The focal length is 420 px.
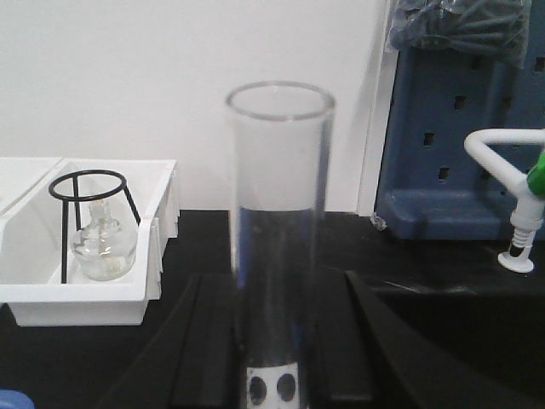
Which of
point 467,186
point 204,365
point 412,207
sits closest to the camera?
point 204,365

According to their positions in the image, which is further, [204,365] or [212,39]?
[212,39]

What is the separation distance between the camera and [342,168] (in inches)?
27.00

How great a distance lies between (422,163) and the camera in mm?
656

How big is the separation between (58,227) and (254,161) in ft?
1.766

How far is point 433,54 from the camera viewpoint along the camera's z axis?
58.3 centimetres

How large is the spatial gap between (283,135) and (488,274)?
0.573 metres

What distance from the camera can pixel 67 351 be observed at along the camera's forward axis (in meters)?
0.428

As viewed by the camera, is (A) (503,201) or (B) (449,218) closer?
(B) (449,218)

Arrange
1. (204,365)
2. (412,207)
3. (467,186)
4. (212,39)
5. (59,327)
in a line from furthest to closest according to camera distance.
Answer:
(467,186) > (412,207) > (212,39) > (59,327) > (204,365)

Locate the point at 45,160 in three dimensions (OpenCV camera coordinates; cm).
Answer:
(-31.7, -4.4, 59.5)

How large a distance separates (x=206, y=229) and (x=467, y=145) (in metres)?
0.380

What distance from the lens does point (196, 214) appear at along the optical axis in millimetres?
693

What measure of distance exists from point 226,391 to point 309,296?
0.086ft

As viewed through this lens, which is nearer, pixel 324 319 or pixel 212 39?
pixel 324 319

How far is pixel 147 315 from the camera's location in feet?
1.563

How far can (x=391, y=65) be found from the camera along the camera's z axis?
0.610 m

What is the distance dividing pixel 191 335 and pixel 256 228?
25mm

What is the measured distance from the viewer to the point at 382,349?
76 mm

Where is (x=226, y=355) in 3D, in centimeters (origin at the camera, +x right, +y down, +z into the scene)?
(-0.9, 3.1, 8.0)

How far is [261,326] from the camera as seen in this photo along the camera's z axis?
9.0cm

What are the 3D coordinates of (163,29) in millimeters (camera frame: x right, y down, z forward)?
(-149, -223, 582)

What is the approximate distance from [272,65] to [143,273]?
0.347m
